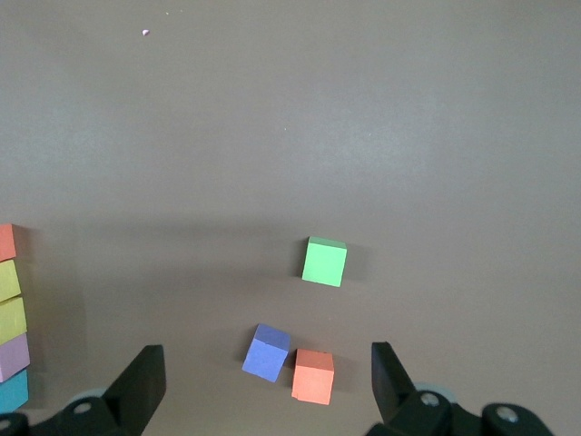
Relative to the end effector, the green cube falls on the right.
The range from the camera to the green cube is 21.2 inches.
